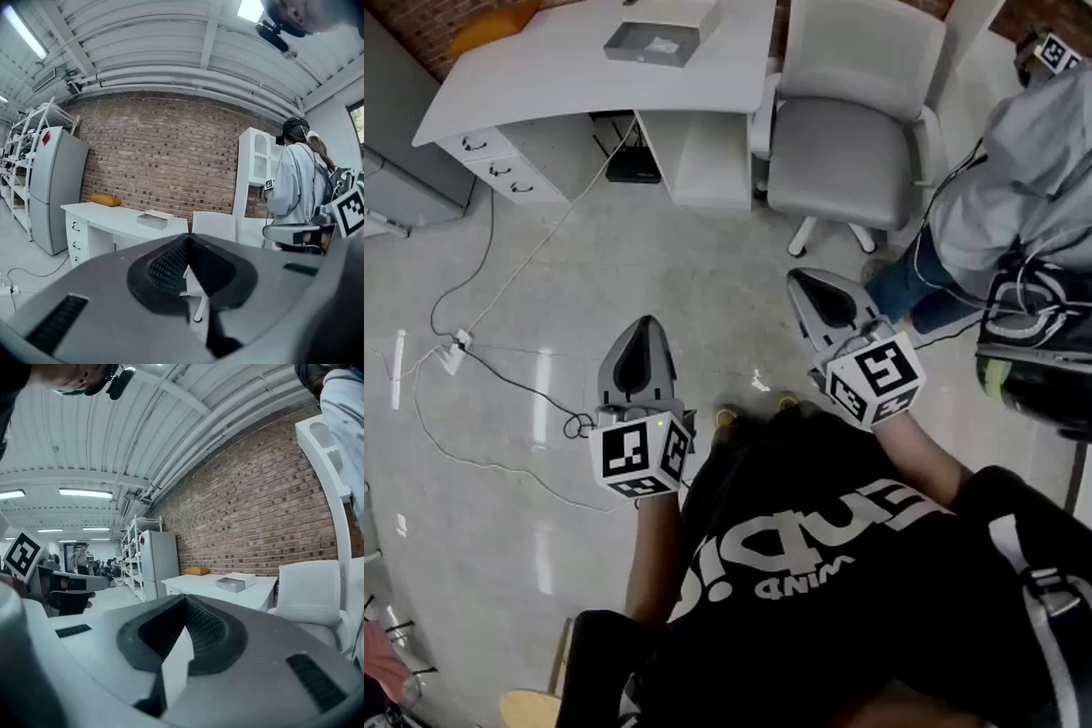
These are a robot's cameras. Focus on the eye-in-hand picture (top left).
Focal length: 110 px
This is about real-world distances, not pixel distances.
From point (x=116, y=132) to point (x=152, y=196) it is 3 ft.
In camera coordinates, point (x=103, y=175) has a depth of 4 ft.
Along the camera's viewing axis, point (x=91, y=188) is 4 ft out.
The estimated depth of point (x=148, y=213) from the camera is 3 ft.
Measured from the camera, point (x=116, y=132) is 4 ft away.
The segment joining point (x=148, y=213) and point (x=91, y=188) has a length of 3 ft.
